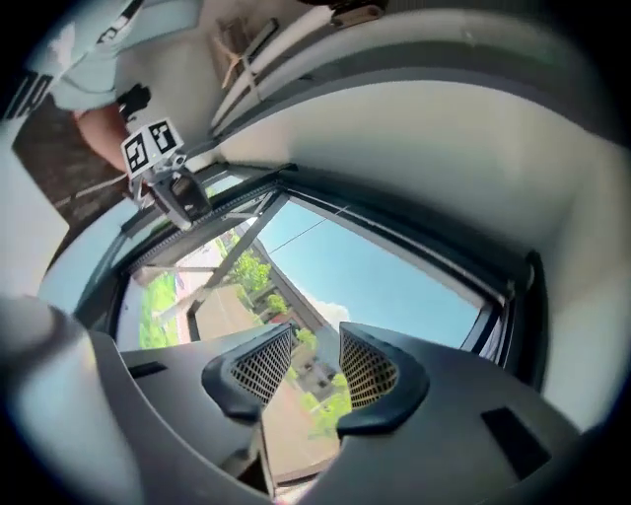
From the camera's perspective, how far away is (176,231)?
0.432 meters

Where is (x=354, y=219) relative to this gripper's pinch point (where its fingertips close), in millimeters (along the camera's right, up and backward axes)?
(118, 140, -294)

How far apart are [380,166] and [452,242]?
0.278m

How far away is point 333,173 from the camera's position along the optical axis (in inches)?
20.57

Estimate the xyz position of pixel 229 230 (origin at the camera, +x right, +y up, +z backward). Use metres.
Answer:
(-0.370, 0.089, -0.597)

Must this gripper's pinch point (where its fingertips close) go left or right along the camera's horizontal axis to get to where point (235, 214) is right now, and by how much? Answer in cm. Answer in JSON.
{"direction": "left", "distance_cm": 31.4}

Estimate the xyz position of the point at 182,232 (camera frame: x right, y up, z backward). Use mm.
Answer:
(-483, 68, -444)

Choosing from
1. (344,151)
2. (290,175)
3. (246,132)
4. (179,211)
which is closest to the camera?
(179,211)

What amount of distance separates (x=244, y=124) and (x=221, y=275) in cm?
100.9

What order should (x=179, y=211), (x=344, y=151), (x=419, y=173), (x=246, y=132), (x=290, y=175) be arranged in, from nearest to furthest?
(x=179, y=211)
(x=419, y=173)
(x=344, y=151)
(x=290, y=175)
(x=246, y=132)

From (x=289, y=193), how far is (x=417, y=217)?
497 mm

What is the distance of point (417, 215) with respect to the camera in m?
0.279

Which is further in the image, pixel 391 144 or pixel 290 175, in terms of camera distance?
pixel 290 175

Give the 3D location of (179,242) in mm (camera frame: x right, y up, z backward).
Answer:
(-502, 32, -448)

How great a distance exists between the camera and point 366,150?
372 millimetres

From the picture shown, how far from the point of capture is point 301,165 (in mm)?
639

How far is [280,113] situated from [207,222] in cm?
55.1

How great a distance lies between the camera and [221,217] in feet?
1.709

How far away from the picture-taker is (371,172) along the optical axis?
1.332 feet

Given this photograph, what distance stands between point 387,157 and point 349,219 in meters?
0.203

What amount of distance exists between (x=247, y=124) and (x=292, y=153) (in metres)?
0.505

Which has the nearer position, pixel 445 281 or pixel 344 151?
pixel 445 281

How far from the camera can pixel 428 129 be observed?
222 millimetres

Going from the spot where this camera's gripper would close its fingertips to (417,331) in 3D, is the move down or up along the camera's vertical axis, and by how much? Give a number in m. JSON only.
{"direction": "down", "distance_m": 0.115}

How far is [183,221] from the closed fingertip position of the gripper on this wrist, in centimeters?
26.2

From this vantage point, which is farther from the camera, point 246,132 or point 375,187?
point 246,132

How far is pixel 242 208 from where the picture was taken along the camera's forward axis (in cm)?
56.6
